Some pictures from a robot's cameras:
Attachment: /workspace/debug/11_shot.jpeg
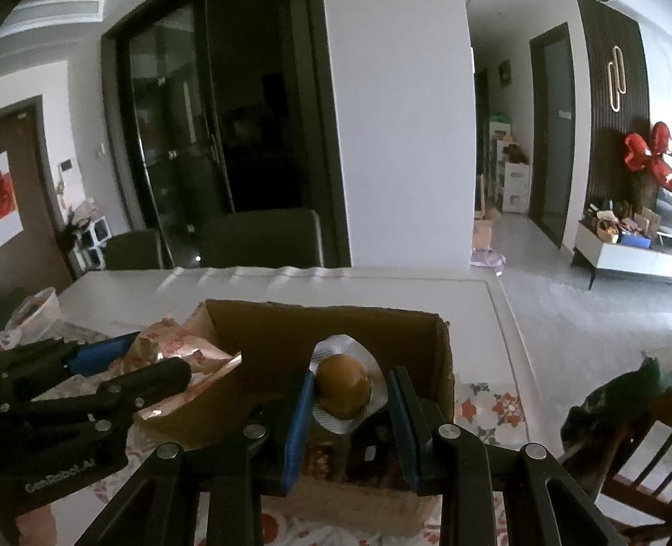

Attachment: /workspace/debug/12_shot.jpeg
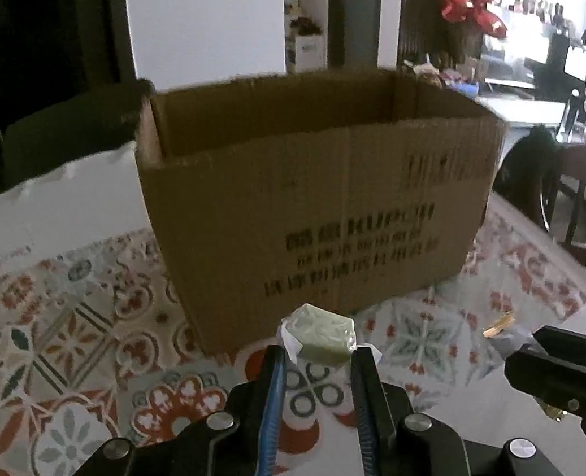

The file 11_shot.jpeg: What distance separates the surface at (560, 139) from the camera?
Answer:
Relative to the camera, the surface at (560, 139) sits at a depth of 1.98 metres.
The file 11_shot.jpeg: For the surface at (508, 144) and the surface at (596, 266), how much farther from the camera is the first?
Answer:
Subtracting the depth of the surface at (596, 266) from that of the surface at (508, 144) gives 1.43 metres.
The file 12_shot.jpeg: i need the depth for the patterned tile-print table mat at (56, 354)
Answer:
The camera depth at the patterned tile-print table mat at (56, 354) is 0.24 metres.
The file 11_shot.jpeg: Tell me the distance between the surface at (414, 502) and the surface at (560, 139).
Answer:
The 3D distance between the surface at (414, 502) and the surface at (560, 139) comes to 3.12 metres.
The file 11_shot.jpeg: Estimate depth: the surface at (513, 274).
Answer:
Looking through the camera, the surface at (513, 274) is about 1.86 metres away.
